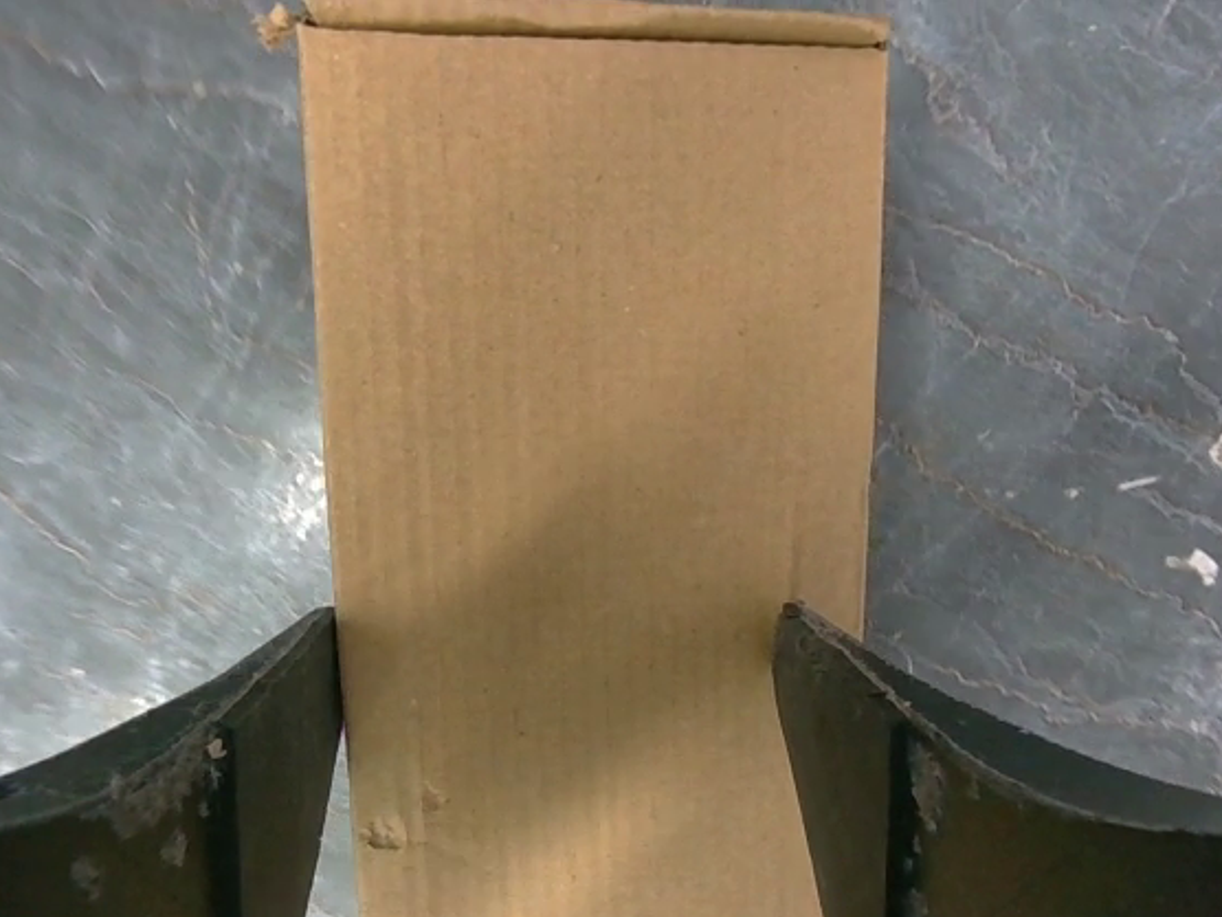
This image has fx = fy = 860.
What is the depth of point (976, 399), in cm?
18.5
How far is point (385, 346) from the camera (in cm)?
12.9
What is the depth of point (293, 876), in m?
0.12
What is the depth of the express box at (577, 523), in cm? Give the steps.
Physical size ≈ 8.9 cm
Edges: (330, 523), (867, 523)
Size in the image = 867 - 330 = 537 px
Distance = focal length * physical size / size in the image = 860 * 8.9 / 537 = 14.3 cm
